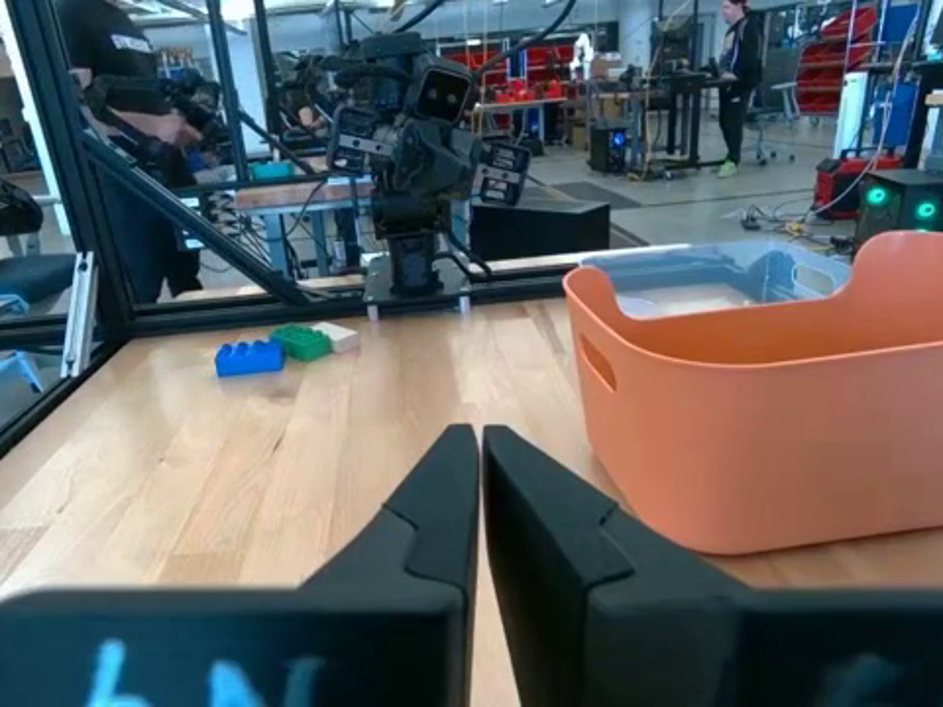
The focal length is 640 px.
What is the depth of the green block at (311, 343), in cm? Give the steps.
Actual size ≈ 5.5 cm
Endpoints: (277, 343), (331, 343)
Size in the image = 331 - 277 = 54 px
Depth = focal length × actual size / size in the image = 640 × 5.5 / 54 = 65.2 cm
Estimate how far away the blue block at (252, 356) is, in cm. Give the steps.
Actual size ≈ 6.3 cm
Endpoints: (217, 361), (281, 353)
Size in the image = √((281 - 217)² + (361 - 353)²) = 64 px
Depth = focal length × actual size / size in the image = 640 × 6.3 / 64 = 63.0 cm
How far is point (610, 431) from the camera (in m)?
0.375
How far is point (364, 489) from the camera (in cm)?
41.7
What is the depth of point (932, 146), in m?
3.349
